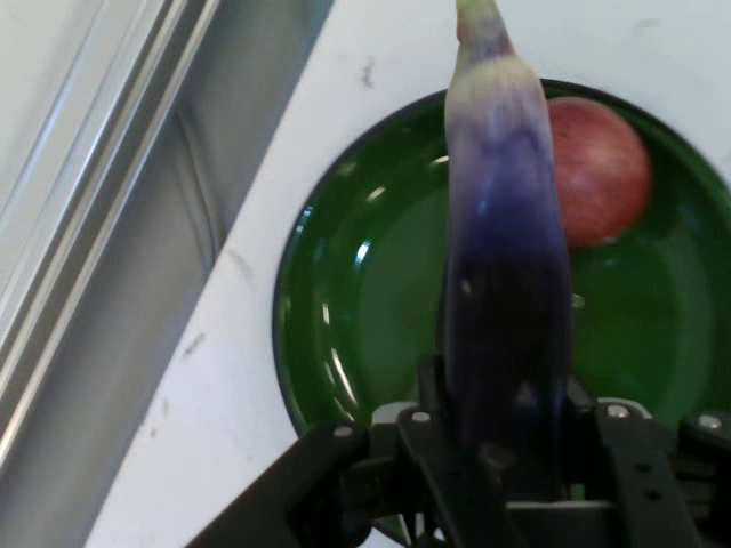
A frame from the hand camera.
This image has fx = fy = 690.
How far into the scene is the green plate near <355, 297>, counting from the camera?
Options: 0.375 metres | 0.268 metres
0.375 metres
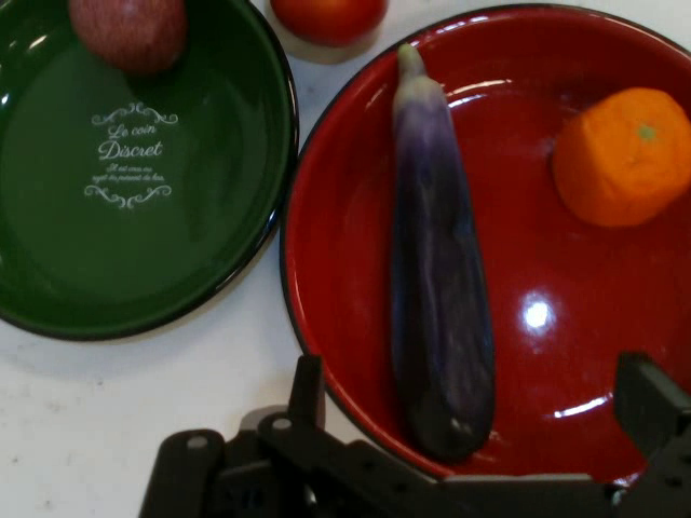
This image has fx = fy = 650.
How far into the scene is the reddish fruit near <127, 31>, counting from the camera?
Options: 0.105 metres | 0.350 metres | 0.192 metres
0.350 metres
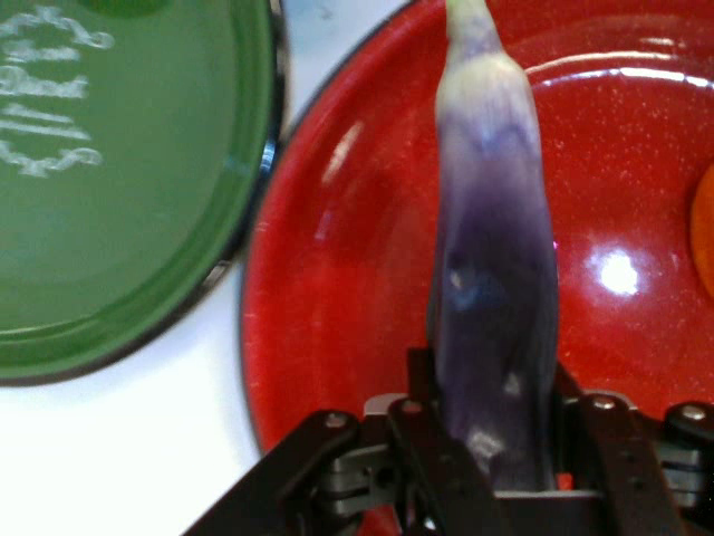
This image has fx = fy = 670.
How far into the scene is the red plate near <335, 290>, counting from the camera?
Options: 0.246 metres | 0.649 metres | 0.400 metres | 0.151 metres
0.246 metres
